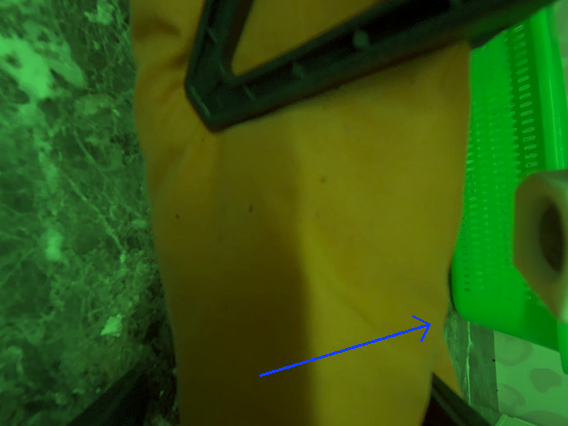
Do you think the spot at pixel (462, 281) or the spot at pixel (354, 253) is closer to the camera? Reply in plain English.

The spot at pixel (354, 253) is closer to the camera.

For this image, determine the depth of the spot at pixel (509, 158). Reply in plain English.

It's roughly 10.8 in from the lens.

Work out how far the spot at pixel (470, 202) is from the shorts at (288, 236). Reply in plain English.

It comes to 12.4 in.

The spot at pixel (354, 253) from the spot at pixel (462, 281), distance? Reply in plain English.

Close to 12.3 in.

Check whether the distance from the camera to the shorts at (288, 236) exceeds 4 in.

No.

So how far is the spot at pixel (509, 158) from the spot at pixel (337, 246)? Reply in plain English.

Around 11.7 in, point to point.

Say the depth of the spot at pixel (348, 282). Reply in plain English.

Around 2.4 in.

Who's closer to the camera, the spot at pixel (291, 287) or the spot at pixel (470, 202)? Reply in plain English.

Going with the spot at pixel (291, 287).

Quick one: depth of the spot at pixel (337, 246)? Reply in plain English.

The depth is 2.4 in.

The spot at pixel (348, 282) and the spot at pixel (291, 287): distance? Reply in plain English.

The distance is about 0.5 in.

